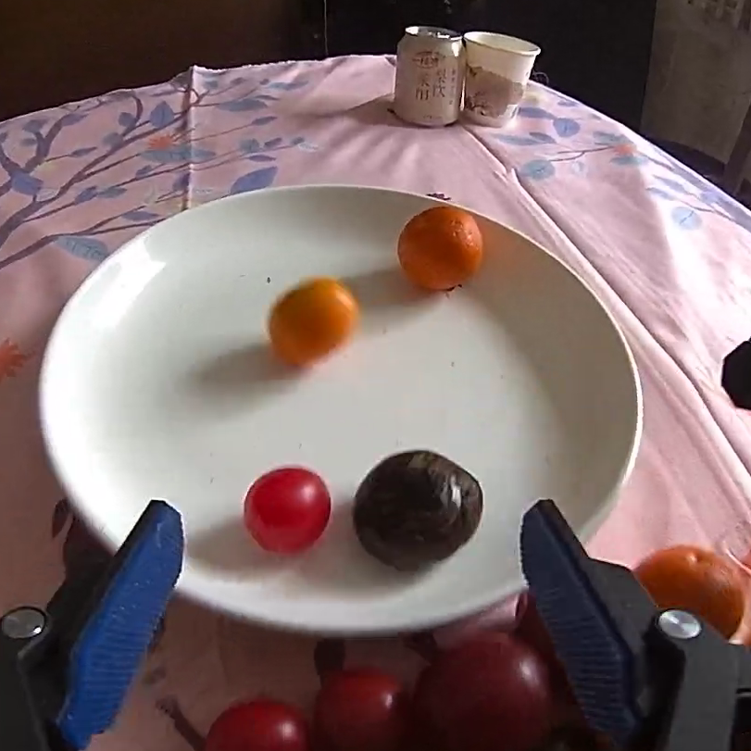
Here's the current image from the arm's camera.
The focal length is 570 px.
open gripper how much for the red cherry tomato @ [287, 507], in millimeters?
29 millimeters.
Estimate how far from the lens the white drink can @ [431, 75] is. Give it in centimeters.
46.5 centimeters.
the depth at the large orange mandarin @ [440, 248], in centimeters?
28.1 centimeters.
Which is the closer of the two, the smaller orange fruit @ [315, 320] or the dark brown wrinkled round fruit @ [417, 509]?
The dark brown wrinkled round fruit.
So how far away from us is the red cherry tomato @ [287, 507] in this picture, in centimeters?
18.0 centimeters.
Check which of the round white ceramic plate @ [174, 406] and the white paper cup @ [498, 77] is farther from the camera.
The white paper cup.
